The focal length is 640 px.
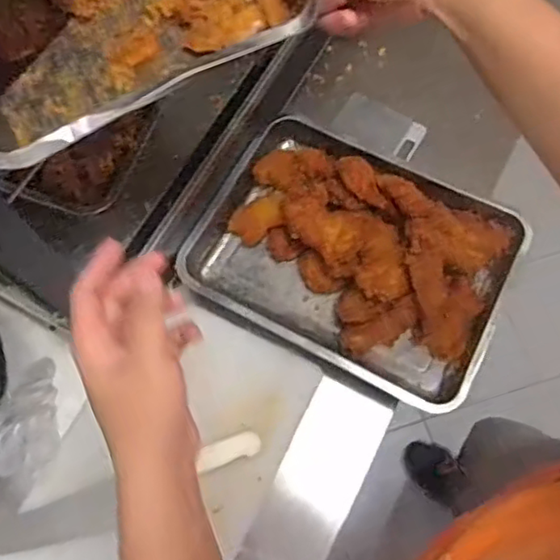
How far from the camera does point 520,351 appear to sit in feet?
5.105

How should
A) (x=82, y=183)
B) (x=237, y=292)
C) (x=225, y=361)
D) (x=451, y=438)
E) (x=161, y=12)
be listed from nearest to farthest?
(x=161, y=12), (x=82, y=183), (x=237, y=292), (x=225, y=361), (x=451, y=438)

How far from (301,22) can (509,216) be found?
46.5cm

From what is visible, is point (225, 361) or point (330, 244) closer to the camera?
point (330, 244)

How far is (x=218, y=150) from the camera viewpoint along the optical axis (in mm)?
804

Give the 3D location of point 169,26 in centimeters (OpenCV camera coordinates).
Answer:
(-9.2, -21.2, 52.1)

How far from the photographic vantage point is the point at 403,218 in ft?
2.604

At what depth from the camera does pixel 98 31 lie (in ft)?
1.730

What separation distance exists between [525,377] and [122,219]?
107.3cm

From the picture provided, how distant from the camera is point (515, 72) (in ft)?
1.409

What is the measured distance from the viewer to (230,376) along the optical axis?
97.4 centimetres

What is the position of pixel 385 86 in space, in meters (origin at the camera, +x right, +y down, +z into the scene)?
(0.168, -0.307, 0.985)

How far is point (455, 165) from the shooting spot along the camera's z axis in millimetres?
992

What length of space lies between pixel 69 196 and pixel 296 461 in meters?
1.001

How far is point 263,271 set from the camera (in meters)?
0.856

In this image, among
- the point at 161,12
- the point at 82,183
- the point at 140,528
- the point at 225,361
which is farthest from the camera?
the point at 225,361

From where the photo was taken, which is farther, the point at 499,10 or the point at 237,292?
the point at 237,292

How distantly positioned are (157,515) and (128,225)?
45.5 cm

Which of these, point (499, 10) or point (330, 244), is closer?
point (499, 10)

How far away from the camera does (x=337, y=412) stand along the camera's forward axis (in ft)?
5.001

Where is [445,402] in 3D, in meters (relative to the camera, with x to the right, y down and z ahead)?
(0.189, 0.138, 0.732)

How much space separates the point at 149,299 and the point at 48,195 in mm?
369
